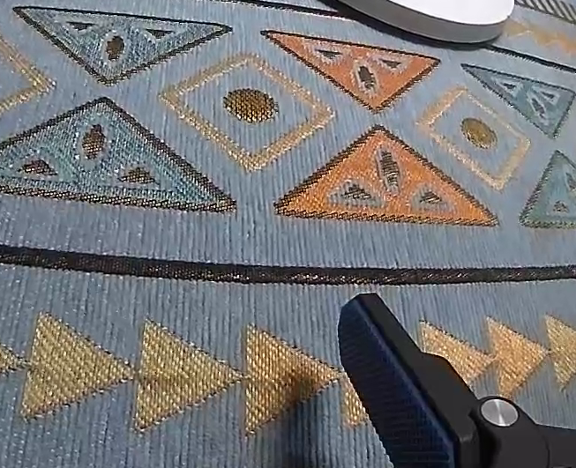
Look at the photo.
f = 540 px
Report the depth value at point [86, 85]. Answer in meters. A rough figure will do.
Somewhere near 0.16 m.
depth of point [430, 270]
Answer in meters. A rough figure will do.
Roughly 0.17 m from the viewpoint.
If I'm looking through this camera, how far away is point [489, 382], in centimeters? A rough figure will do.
Somewhere near 15 cm.
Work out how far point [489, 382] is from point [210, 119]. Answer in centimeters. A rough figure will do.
Just about 12 cm.
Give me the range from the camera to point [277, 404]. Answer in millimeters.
Its depth is about 131 mm.
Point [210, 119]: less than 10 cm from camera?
no
